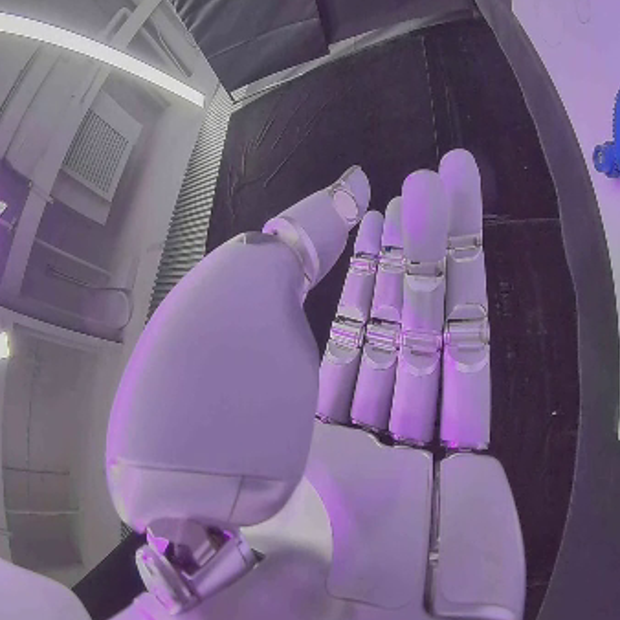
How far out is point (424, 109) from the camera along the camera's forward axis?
28.09 inches

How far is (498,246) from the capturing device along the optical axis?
58.2cm

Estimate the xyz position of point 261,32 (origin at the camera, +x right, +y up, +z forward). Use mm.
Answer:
(-236, 1094, 905)

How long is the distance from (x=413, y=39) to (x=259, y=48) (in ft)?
2.55

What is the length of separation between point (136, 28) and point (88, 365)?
2.16 meters

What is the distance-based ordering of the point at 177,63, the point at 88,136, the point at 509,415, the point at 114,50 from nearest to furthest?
the point at 509,415 < the point at 114,50 < the point at 88,136 < the point at 177,63

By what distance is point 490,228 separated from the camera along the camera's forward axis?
0.60m

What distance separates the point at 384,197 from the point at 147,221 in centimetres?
159.4

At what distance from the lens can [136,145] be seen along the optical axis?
164.6cm

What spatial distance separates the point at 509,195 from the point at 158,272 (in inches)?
65.47

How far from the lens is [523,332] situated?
510 mm

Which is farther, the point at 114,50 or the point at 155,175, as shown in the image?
the point at 155,175

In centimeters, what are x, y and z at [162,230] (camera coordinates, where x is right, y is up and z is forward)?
(-94.0, 39.1, 138.1)

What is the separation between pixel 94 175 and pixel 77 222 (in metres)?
0.32

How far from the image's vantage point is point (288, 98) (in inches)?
42.12

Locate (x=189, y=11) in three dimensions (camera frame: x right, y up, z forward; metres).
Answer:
(-0.587, 1.152, 0.769)

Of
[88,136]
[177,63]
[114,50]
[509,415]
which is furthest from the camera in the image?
[177,63]

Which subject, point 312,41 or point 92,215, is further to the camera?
point 92,215

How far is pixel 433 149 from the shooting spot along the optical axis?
0.68 m

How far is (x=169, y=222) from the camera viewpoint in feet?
4.46

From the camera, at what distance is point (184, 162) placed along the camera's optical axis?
1.48m

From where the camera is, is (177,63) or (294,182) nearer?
(294,182)

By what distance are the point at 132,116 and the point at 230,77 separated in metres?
1.19
